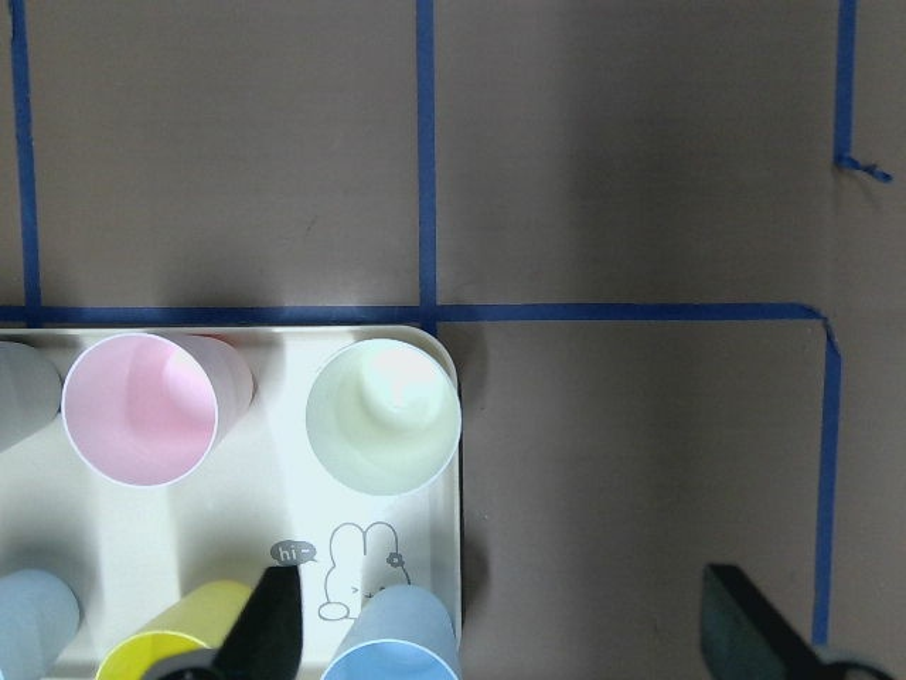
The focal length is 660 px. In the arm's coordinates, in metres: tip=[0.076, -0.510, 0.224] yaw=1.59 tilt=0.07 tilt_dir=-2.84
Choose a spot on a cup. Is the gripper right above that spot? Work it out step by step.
Cup: pixel (152, 403)
Where the gripper would land: (488, 420)
Gap right in the picture ≈ -0.190 m
Gap up in the picture ≈ 0.018 m
Picture right, in the arm's axes = (cos(yaw), sin(yaw)) = (cos(1.59), sin(1.59)) = (-0.019, 1.000)
Picture up, in the arm's axes = (-sin(yaw), cos(yaw)) = (-1.000, -0.019)
Move = gap right × picture right + gap up × picture up = -0.190 × (-0.019, 1.000) + 0.018 × (-1.000, -0.019) = (-0.014, -0.190) m
New position = tip + move = (0.076, -0.510) + (-0.014, -0.190) = (0.062, -0.700) m
Length of the move = √((-0.014)² + (-0.190)²) = 0.191 m
Lined up (within 0.02 m)? 0.191 ≥ 0.02, so no
